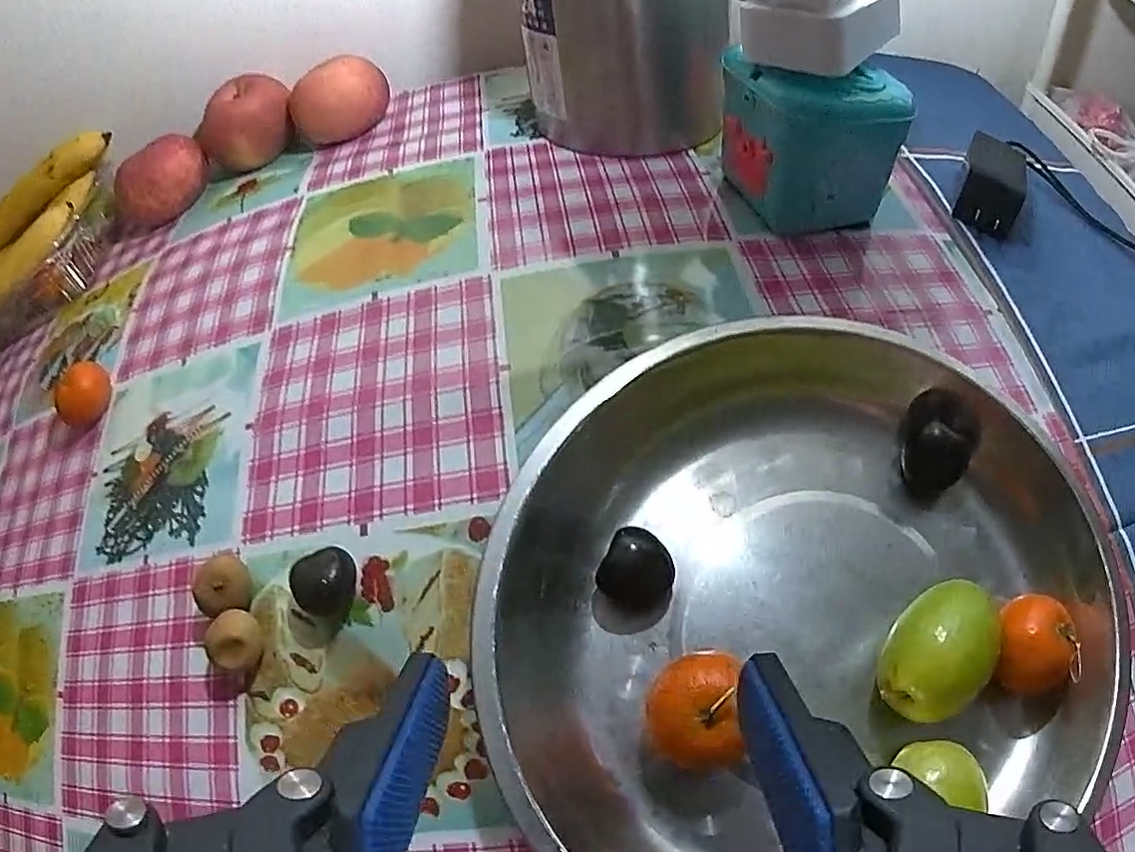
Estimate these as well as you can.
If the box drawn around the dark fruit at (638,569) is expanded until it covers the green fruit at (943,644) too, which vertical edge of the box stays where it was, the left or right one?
Left
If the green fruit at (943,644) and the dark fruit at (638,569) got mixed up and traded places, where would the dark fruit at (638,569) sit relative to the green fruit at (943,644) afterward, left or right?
Right
